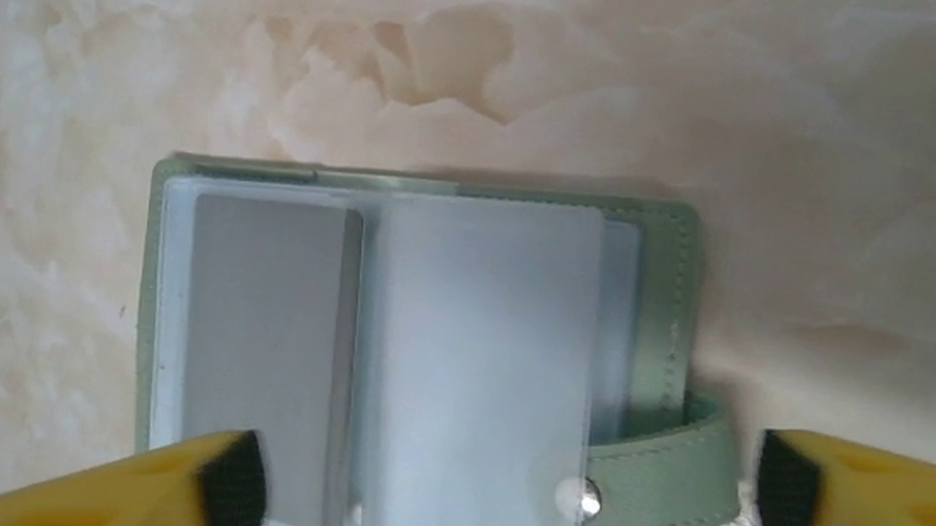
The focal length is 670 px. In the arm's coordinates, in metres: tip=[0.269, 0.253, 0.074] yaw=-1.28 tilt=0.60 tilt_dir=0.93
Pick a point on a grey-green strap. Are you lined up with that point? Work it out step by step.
Grey-green strap: pixel (669, 467)
Going straight down, the gripper lands at: (609, 377)
Offset right in the picture ≈ 0.014 m
Offset up in the picture ≈ -0.017 m
Picture right, in the arm's axes = (cos(yaw), sin(yaw)) = (cos(-1.28), sin(-1.28)) = (0.287, -0.958)
Picture up, in the arm's axes = (-sin(yaw), cos(yaw)) = (0.958, 0.287)
Move = offset right × picture right + offset up × picture up = 0.014 × (0.287, -0.958) + (-0.017) × (0.958, 0.287) = (-0.012, -0.018) m
Target = tip + move = (0.269, 0.253) + (-0.012, -0.018) = (0.257, 0.235) m
Length of the move = √((-0.012)² + (-0.018)²) = 0.022 m
Lined up (within 0.02 m)? 0.022 ≥ 0.02, so no
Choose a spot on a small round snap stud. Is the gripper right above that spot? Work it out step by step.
Small round snap stud: pixel (573, 496)
Going straight down, the gripper lands at: (609, 377)
Offset right in the picture ≈ -0.008 m
Offset up in the picture ≈ -0.027 m
Picture right, in the arm's axes = (cos(yaw), sin(yaw)) = (cos(-1.28), sin(-1.28)) = (0.287, -0.958)
Picture up, in the arm's axes = (-sin(yaw), cos(yaw)) = (0.958, 0.287)
Move = offset right × picture right + offset up × picture up = -0.008 × (0.287, -0.958) + (-0.027) × (0.958, 0.287) = (-0.028, 0.000) m
Target = tip + move = (0.269, 0.253) + (-0.028, 0.000) = (0.241, 0.253) m
Length of the move = √((-0.028)² + 0.000²) = 0.028 m
Lined up (within 0.02 m)? 0.028 ≥ 0.02, so no
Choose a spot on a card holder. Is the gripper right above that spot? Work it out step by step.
Card holder: pixel (669, 306)
Going straight down, the gripper lands at: (609, 377)
Offset right in the picture ≈ 0.013 m
Offset up in the picture ≈ 0.016 m
Picture right, in the arm's axes = (cos(yaw), sin(yaw)) = (cos(-1.28), sin(-1.28)) = (0.287, -0.958)
Picture up, in the arm's axes = (-sin(yaw), cos(yaw)) = (0.958, 0.287)
Move = offset right × picture right + offset up × picture up = 0.013 × (0.287, -0.958) + 0.016 × (0.958, 0.287) = (0.019, -0.008) m
Target = tip + move = (0.269, 0.253) + (0.019, -0.008) = (0.288, 0.245) m
Length of the move = √(0.019² + (-0.008)²) = 0.021 m
Lined up (within 0.02 m)? 0.021 ≥ 0.02, so no
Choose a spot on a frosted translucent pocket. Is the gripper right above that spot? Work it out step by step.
Frosted translucent pocket: pixel (484, 374)
Going straight down, the gripper lands at: (609, 377)
Offset right in the picture ≈ -0.030 m
Offset up in the picture ≈ -0.002 m
Picture right, in the arm's axes = (cos(yaw), sin(yaw)) = (cos(-1.28), sin(-1.28)) = (0.287, -0.958)
Picture up, in the arm's axes = (-sin(yaw), cos(yaw)) = (0.958, 0.287)
Move = offset right × picture right + offset up × picture up = -0.030 × (0.287, -0.958) + (-0.002) × (0.958, 0.287) = (-0.011, 0.028) m
Target = tip + move = (0.269, 0.253) + (-0.011, 0.028) = (0.258, 0.281) m
Length of the move = √((-0.011)² + 0.028²) = 0.030 m
Lined up (within 0.02 m)? 0.030 ≥ 0.02, so no
